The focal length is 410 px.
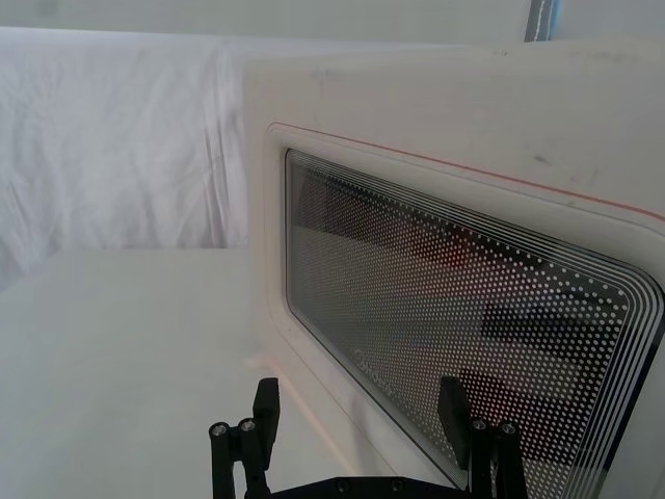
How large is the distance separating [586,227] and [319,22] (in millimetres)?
827

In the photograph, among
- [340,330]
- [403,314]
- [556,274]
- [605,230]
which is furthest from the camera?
[340,330]

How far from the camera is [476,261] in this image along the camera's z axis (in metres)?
0.166

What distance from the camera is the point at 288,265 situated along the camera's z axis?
315 millimetres

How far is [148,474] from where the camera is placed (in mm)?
274

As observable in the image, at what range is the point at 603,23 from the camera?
2.848 feet

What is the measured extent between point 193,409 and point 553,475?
0.869ft

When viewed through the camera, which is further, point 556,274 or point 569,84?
point 556,274

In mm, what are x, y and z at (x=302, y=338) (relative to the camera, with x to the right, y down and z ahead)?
(-24, 66, 309)

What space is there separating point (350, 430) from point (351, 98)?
20.5cm

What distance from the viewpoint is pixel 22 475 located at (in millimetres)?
272

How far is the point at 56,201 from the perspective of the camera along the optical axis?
655mm

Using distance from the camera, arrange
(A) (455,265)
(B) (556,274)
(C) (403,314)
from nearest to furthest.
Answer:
(B) (556,274)
(A) (455,265)
(C) (403,314)

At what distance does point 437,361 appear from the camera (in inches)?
7.36

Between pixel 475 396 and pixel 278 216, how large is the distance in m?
0.186

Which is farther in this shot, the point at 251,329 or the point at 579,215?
the point at 251,329

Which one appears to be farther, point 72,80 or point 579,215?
point 72,80

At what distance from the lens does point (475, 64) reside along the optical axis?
138 mm

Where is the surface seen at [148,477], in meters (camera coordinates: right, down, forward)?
(-0.125, 0.151, 0.272)

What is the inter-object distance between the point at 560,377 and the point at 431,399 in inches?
2.66

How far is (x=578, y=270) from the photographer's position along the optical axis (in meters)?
0.127

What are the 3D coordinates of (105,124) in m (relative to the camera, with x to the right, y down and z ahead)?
(-0.350, -0.193, 0.623)

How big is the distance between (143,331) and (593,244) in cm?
42.4
